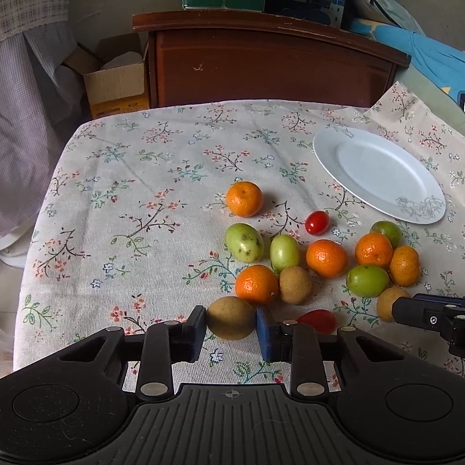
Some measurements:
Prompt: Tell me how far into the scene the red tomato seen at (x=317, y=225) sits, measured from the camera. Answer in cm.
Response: 22.9 cm

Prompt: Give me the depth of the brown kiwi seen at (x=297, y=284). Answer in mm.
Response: 174 mm

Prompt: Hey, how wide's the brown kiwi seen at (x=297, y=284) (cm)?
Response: 2.4 cm

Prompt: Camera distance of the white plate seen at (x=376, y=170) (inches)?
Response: 12.5 in

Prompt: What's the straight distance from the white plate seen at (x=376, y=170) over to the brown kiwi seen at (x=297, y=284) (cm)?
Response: 24.6 cm

